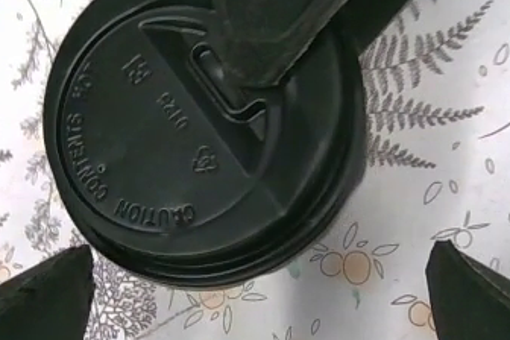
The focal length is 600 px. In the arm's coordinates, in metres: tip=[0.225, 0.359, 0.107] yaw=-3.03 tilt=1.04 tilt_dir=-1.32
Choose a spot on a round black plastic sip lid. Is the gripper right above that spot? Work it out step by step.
Round black plastic sip lid: pixel (199, 181)
Where the gripper would land: (260, 260)
Gap right in the image ≈ -0.012 m
Gap up in the image ≈ 0.018 m
Image right, in the arm's axes = (cos(yaw), sin(yaw)) = (cos(-3.03), sin(-3.03)) = (-0.994, -0.111)
Image up, in the arm's axes = (-sin(yaw), cos(yaw)) = (0.111, -0.994)
Move = gap right * image right + gap up * image up = -0.012 * (-0.994, -0.111) + 0.018 * (0.111, -0.994) = (0.014, -0.017) m
Goal = tip + move = (0.225, 0.359) + (0.014, -0.017) = (0.239, 0.342) m
Length of the move = sqrt(0.014^2 + (-0.017)^2) = 0.022 m
Lined up (within 0.02 m)? 0.022 >= 0.02, so no
